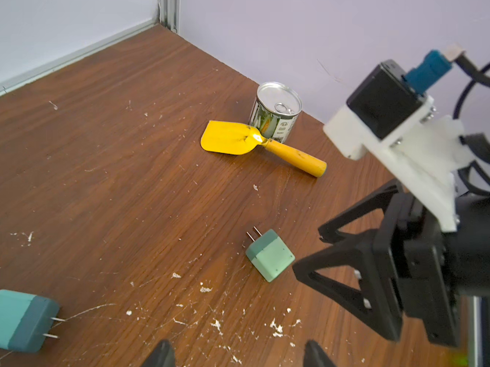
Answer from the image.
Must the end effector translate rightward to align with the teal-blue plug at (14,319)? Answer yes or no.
no
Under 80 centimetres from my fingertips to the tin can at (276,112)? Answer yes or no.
yes
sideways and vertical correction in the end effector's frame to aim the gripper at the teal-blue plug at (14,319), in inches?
left: 7.3 inches / down: 3.3 inches
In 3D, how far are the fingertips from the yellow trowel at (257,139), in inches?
12.6 inches
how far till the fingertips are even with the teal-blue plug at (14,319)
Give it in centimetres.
8.2 centimetres
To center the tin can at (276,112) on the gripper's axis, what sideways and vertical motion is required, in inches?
right: 2.5 inches / up: 1.4 inches
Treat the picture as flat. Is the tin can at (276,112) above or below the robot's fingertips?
above
